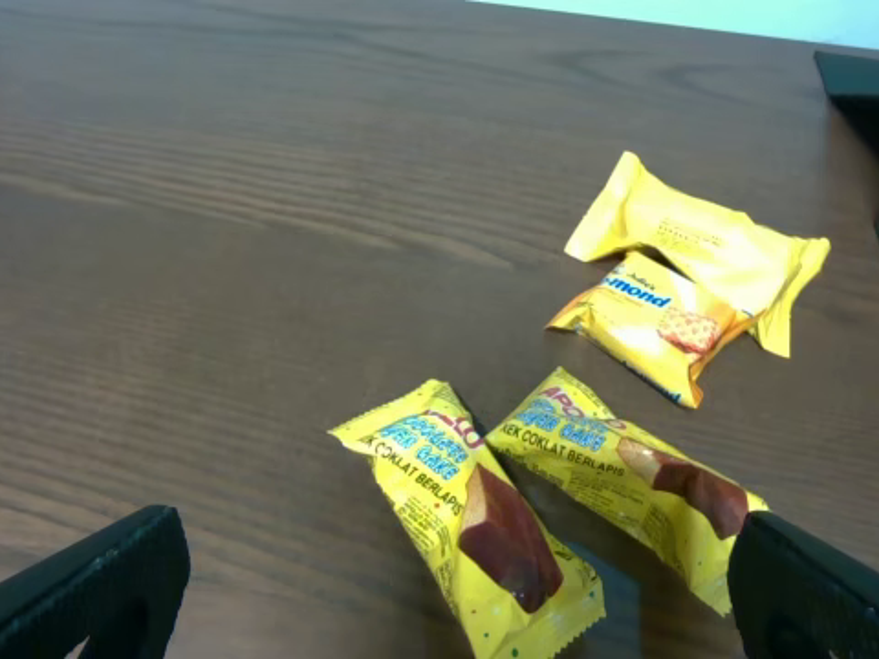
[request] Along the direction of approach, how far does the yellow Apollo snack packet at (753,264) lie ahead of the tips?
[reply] 7.6 in
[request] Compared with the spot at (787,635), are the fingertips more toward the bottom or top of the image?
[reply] top
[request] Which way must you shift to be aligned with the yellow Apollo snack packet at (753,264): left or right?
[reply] right
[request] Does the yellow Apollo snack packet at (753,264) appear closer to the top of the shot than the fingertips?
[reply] yes
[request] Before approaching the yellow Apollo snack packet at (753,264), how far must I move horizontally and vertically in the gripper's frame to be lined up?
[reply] right by 5.5 in, then down by 0.9 in
